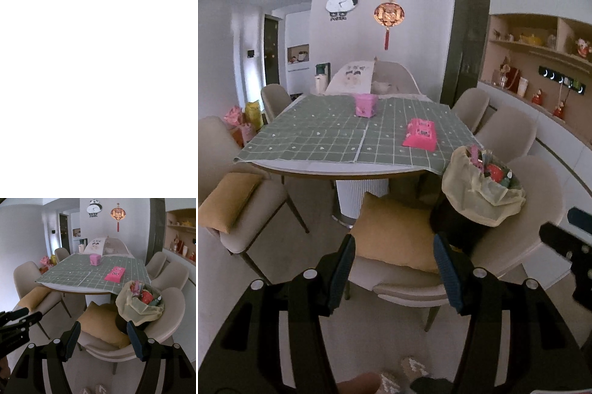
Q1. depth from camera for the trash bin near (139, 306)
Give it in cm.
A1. 34.2 centimeters

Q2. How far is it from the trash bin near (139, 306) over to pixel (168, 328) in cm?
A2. 15.4 centimeters

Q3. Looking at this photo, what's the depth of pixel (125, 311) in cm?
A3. 38.9 centimeters

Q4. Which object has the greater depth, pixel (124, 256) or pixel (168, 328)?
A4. Pixel (124, 256)

